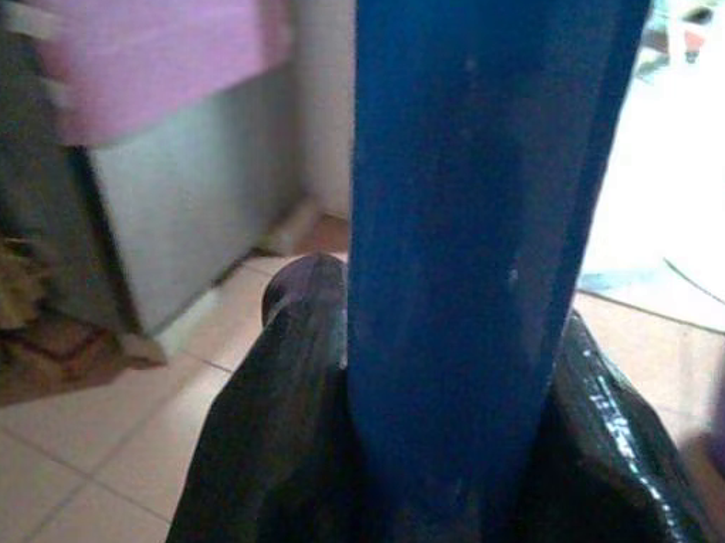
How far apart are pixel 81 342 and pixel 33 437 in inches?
7.04

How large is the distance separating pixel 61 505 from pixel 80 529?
0.168 ft

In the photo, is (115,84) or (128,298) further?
(128,298)

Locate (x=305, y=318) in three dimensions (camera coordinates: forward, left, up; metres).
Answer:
(0.069, 0.007, -0.006)

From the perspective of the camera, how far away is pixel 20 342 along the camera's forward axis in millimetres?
1032

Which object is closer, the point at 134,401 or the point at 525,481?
the point at 525,481

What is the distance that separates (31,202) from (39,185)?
4.6 centimetres

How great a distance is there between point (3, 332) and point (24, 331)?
34mm

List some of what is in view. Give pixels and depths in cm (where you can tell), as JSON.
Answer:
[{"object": "pink foam mat", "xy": [146, 17], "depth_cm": 81.9}, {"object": "grey cabinet", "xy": [182, 209]}]

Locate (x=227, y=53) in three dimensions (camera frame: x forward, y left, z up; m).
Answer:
(0.982, 0.237, 0.386)

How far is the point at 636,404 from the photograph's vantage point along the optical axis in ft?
0.20

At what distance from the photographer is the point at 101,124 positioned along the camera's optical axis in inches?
31.67

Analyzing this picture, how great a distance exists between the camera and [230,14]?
962 mm

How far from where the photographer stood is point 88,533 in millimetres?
835

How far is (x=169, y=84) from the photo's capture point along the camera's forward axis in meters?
0.89

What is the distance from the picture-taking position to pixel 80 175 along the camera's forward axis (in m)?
0.84

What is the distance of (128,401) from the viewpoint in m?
0.99

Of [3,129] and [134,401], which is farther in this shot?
[134,401]
